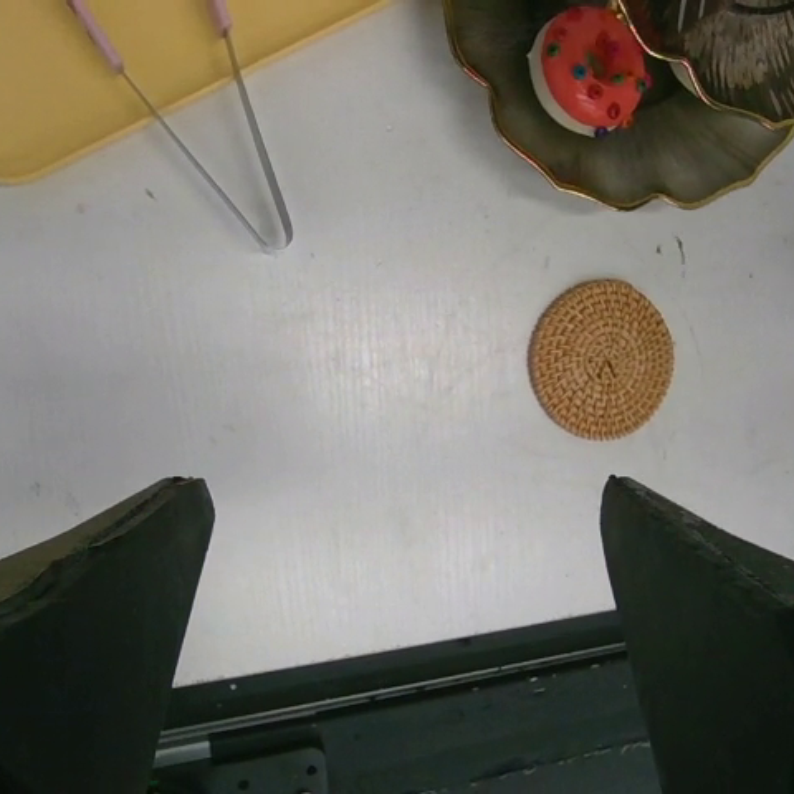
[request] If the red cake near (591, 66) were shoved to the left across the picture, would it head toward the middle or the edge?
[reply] the middle
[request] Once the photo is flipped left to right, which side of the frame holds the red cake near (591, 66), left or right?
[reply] left
